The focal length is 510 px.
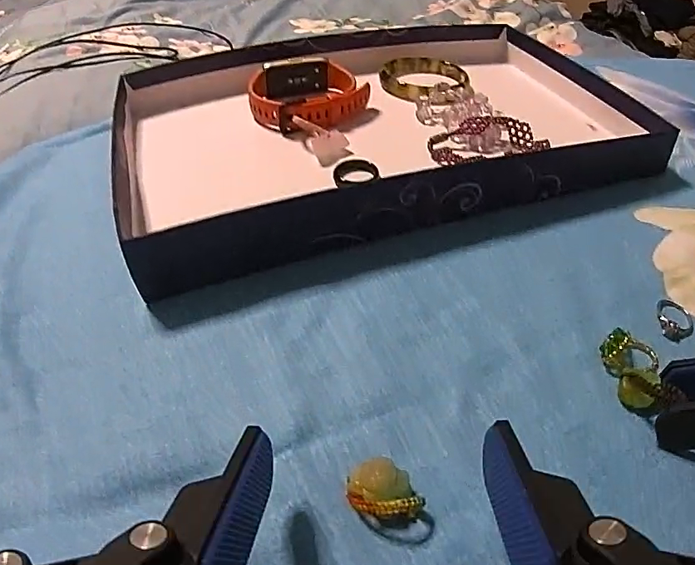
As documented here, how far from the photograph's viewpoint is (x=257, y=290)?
19.6 cm

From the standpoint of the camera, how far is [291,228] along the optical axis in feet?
0.639

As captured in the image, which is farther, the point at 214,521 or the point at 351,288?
the point at 351,288

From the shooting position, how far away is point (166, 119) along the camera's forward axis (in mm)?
304

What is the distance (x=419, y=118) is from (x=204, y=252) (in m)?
0.167

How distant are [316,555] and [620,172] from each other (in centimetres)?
24.2

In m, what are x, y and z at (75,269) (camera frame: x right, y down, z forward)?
(-0.122, -0.007, 0.207)

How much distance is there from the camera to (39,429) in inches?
5.82

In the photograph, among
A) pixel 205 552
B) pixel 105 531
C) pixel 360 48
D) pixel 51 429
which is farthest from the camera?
pixel 360 48

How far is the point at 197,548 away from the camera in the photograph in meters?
0.073

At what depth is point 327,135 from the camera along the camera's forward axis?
0.846 ft

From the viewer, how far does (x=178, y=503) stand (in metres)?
0.087

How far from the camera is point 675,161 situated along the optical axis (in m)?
0.280

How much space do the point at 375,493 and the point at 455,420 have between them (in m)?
0.039

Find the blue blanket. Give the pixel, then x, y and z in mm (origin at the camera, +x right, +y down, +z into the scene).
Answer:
[41,431], at (-105, 49, 147)

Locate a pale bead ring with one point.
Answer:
(386, 493)

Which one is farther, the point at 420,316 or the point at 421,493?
the point at 420,316

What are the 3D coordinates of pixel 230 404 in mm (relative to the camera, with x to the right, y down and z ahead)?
(-38, 39, 159)

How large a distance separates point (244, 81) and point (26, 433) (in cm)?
26.0
